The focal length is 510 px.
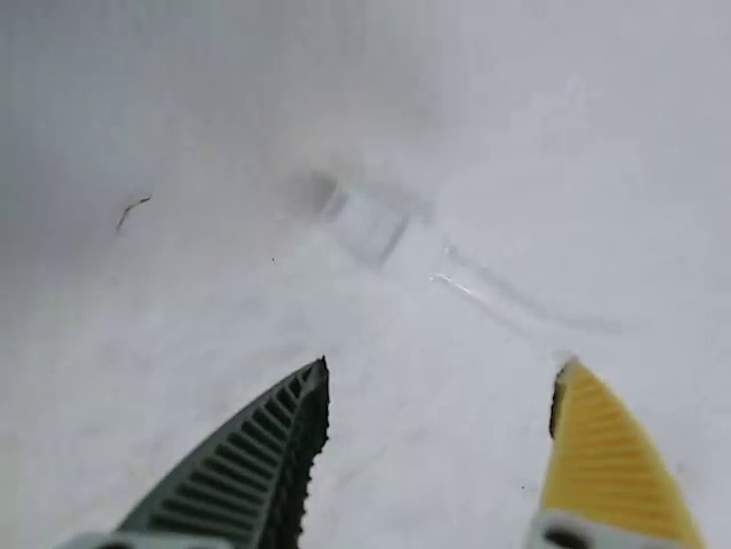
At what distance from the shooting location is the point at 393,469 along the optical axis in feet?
0.670

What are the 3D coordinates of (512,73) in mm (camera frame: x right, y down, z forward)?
(56, -78, 201)

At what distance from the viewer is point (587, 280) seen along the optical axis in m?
0.217

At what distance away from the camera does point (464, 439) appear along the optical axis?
210 mm

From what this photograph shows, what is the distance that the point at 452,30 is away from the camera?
0.632 feet

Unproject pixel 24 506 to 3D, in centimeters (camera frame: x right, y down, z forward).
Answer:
(-11.4, 7.7, 17.1)

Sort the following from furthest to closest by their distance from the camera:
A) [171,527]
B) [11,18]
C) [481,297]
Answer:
[481,297], [11,18], [171,527]

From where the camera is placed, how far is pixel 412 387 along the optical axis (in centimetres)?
20.2

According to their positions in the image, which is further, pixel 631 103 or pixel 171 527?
pixel 631 103

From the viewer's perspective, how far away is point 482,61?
0.197 m

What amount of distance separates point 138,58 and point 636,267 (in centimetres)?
20.8

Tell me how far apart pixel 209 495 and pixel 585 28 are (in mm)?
215

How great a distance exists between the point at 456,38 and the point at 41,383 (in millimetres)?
188

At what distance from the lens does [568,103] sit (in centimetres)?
20.9

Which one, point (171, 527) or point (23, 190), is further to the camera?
point (23, 190)

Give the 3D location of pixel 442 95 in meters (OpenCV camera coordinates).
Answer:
(0.028, -0.067, 0.194)

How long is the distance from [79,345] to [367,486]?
0.381ft

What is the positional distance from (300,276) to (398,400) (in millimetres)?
62

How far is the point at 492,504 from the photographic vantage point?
0.218 meters

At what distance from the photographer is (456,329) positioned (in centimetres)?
20.4

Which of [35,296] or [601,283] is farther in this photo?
[601,283]

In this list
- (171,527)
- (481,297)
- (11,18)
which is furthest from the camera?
(481,297)

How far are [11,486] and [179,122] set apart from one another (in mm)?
132
